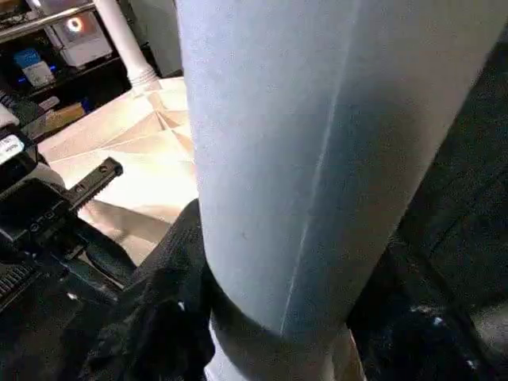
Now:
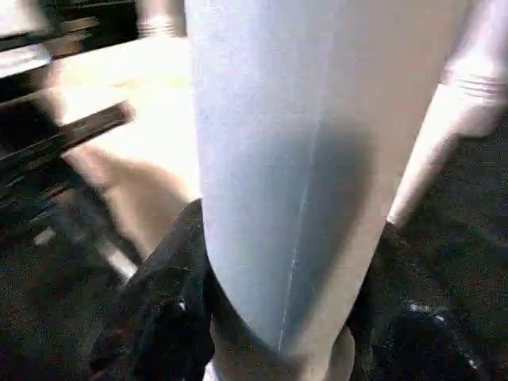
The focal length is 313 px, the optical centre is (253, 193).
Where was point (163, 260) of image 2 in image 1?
on the gripper
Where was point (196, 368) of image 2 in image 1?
on the gripper
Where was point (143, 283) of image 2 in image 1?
on the gripper
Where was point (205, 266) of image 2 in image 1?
on the gripper
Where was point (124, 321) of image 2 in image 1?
on the gripper
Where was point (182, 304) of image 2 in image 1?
on the gripper
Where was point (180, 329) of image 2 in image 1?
on the gripper
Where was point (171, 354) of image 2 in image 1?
on the gripper
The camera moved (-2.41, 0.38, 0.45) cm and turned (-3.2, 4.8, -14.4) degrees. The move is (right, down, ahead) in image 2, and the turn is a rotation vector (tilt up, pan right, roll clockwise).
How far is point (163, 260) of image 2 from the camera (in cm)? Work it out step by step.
In image 1: it moves with the camera, so can't triangulate
Estimated depth ≈ 7.0 cm
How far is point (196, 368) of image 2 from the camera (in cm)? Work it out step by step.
In image 1: it moves with the camera, so can't triangulate
Estimated depth ≈ 6.9 cm
